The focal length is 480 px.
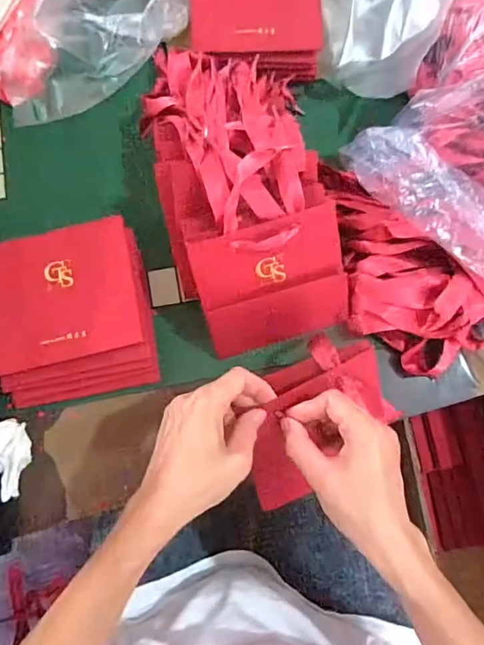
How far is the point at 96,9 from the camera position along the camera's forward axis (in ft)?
1.76

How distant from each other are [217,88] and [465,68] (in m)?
0.23

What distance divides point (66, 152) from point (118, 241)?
14.9 cm

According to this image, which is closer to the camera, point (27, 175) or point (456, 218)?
point (456, 218)

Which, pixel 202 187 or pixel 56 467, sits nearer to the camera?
pixel 202 187

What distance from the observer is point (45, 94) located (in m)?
0.53

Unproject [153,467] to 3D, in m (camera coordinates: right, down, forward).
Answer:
(-0.064, 0.104, 0.357)

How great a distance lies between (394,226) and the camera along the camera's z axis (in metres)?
0.46

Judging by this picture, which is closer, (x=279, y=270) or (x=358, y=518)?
(x=358, y=518)

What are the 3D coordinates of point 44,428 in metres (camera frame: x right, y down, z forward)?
(-0.196, 0.104, 0.489)

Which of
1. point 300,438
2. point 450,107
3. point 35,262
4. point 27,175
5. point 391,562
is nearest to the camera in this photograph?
point 391,562

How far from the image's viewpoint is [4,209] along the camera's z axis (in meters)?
0.52

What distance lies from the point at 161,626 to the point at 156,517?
0.19 meters

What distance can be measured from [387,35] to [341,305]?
0.942ft

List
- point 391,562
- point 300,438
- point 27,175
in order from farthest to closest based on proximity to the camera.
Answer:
point 27,175, point 300,438, point 391,562

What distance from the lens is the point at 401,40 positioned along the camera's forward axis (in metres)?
0.47

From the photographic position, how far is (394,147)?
1.438ft

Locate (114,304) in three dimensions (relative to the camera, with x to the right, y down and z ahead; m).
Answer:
(-0.123, -0.018, 0.462)

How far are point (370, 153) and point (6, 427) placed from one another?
43.0cm

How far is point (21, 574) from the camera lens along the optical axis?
786mm

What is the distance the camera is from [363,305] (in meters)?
0.48

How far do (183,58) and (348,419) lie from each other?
0.39 meters

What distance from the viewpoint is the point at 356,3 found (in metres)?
0.49
